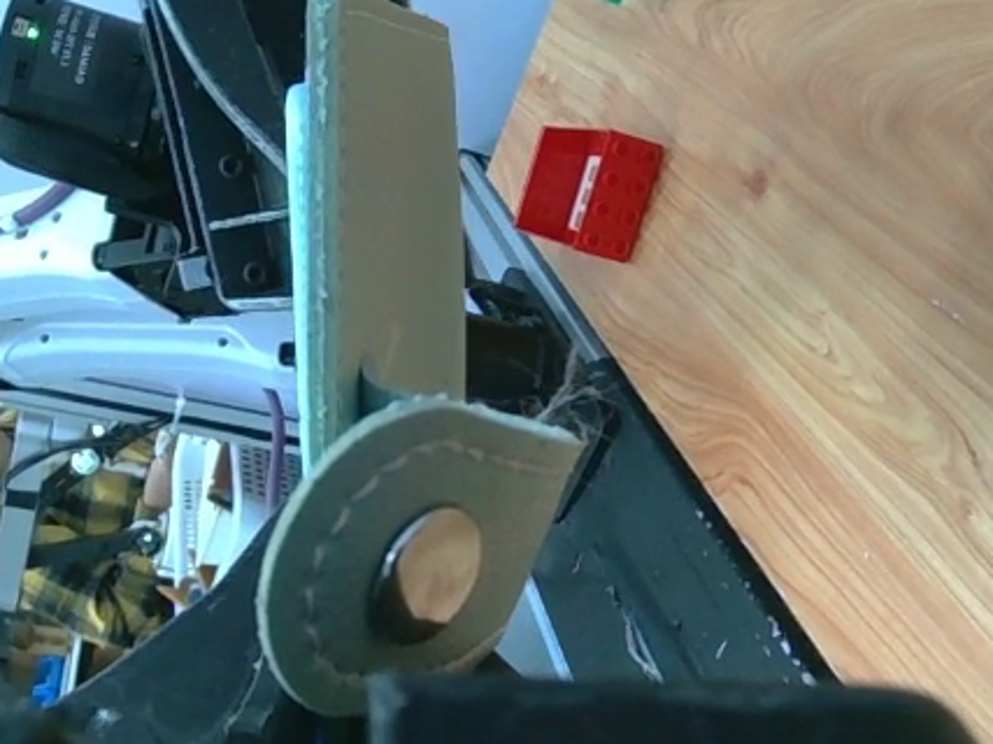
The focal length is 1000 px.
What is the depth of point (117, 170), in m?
0.353
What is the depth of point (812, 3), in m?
0.423
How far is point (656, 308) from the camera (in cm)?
49.4
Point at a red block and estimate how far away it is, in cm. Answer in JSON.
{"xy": [594, 166], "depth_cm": 53.7}
